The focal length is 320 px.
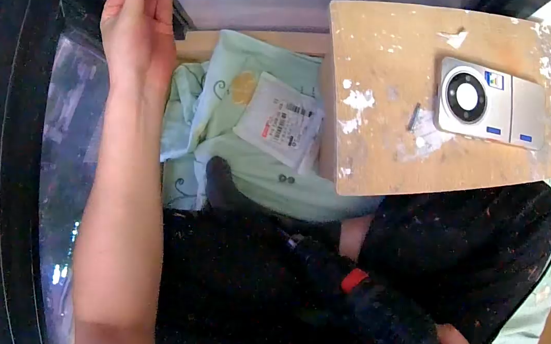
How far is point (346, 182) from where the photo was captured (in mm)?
301

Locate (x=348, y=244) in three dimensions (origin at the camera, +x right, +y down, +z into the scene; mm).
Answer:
(111, 112, 470)

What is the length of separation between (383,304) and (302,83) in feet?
1.353

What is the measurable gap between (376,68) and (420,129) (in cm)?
7.6

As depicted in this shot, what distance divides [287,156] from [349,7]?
0.291 m

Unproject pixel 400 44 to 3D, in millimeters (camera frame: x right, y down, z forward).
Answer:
(132, -124, 291)

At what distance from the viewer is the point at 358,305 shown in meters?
0.500

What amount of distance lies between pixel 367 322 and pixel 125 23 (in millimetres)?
569

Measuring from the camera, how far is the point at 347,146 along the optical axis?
300mm

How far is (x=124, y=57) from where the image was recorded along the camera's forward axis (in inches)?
9.81

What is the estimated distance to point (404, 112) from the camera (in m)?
0.296

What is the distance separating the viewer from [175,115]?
54.0cm

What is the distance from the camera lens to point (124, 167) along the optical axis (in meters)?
0.265

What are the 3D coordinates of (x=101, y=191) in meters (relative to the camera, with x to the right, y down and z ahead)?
(-0.159, 0.023, 0.264)

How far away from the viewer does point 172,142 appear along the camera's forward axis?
51.7 centimetres

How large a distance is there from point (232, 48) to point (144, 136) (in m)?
0.262

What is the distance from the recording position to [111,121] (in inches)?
10.26
